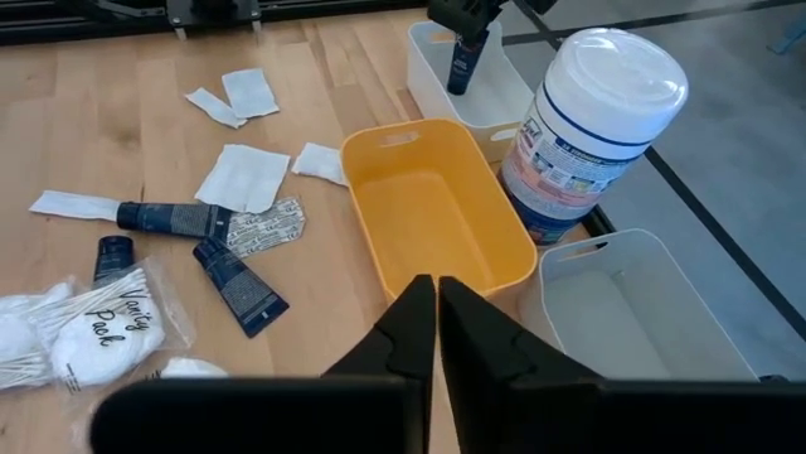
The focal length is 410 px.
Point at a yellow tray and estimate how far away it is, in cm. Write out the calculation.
Position in the image: (441, 225)
Edge pixels: (366, 234), (499, 188)
Apparent size = √((499 - 366)² + (234 - 188)²) = 141 px
Real size ≈ 15.1 cm
Distance = focal length · real size / apparent size = 410 · 15.1 / 141 = 43.9 cm
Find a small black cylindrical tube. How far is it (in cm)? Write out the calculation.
Position in the image: (256, 304)
Edge pixels: (200, 243), (270, 323)
Apparent size = √((270 - 200)² + (323 - 243)²) = 106 px
Real size ≈ 10.3 cm
Distance = focal length · real size / apparent size = 410 · 10.3 / 106 = 39.8 cm
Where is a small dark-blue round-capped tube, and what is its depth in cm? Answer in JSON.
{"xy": [462, 67], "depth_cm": 55.1}
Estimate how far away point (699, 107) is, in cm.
204.4
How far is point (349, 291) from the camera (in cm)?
41.8
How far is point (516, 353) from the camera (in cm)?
6.6
